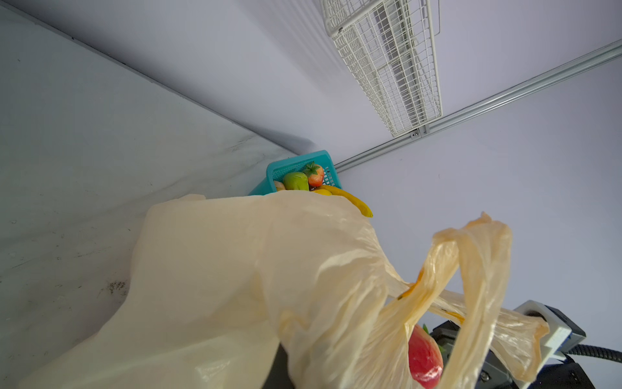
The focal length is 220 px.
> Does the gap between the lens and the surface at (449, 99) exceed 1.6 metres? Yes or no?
no
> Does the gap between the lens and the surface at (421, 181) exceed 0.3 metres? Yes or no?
yes
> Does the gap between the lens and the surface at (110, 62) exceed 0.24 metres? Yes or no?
yes
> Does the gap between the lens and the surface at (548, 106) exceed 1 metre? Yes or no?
no
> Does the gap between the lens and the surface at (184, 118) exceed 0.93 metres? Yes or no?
no
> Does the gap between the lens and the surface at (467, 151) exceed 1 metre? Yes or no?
no
